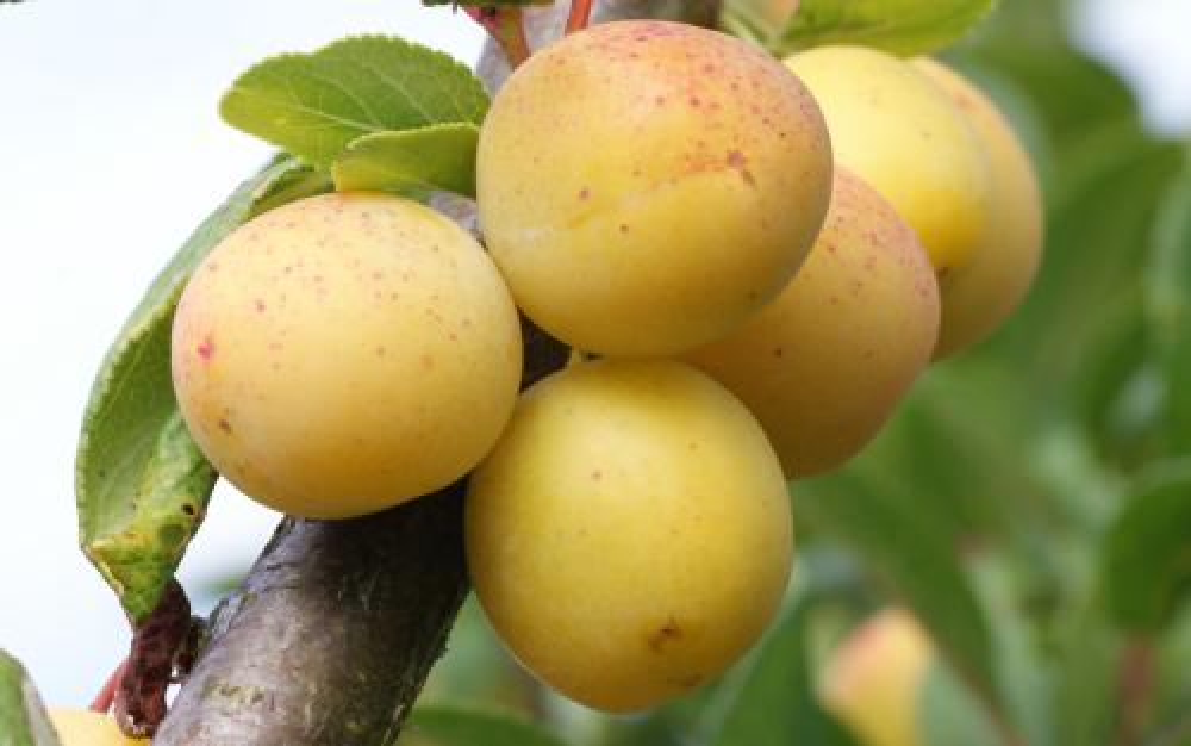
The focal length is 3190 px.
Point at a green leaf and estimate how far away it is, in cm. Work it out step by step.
Location: (148, 425)
Edge pixels: (120, 601), (267, 168)
Size in pixels = √((267 - 120)² + (601 - 168)²) = 457 px
True size ≈ 5.2 cm
Distance = focal length × true size / size in pixels = 3190 × 5.2 / 457 = 36.3 cm
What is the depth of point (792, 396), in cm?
37.4
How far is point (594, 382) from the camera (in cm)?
35.6
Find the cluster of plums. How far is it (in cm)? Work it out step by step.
Location: (675, 308)
Edge pixels: (232, 480), (1032, 172)
Size in pixels = √((1032 - 232)² + (480 - 172)²) = 857 px
True size ≈ 9.4 cm
Distance = focal length × true size / size in pixels = 3190 × 9.4 / 857 = 35.0 cm
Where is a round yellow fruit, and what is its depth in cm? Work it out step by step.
Location: (651, 184)
Edge pixels: (484, 234), (825, 132)
Size in pixels = √((825 - 484)² + (234 - 132)²) = 356 px
True size ≈ 3.8 cm
Distance = focal length × true size / size in pixels = 3190 × 3.8 / 356 = 34.1 cm
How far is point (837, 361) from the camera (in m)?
0.373
